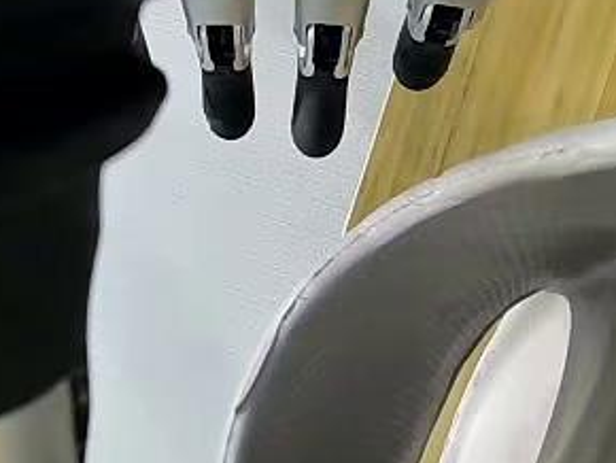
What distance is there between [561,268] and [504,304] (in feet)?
0.035

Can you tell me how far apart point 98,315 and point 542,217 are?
0.884 feet

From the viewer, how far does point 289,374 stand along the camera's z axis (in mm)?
91

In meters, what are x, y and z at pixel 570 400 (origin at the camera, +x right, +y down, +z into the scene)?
(0.060, 0.038, 0.157)

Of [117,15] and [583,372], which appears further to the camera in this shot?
[583,372]

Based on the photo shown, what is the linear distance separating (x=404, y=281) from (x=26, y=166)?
5.2 cm

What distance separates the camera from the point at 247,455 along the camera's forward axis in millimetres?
96

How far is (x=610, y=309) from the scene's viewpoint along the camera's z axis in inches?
4.01

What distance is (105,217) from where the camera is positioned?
312mm

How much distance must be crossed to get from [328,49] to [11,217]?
0.115 meters

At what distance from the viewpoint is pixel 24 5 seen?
0.046 metres

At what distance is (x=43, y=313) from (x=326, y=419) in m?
0.052

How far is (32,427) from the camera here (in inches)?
2.57

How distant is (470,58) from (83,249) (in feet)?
0.659

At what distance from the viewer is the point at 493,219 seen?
0.269 ft

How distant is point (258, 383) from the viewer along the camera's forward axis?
0.092 metres

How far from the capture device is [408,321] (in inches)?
3.70

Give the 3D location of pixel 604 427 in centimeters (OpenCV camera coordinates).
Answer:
(5.1, 3.4, 11.9)

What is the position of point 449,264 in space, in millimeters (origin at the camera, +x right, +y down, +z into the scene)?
(19, 4, 87)
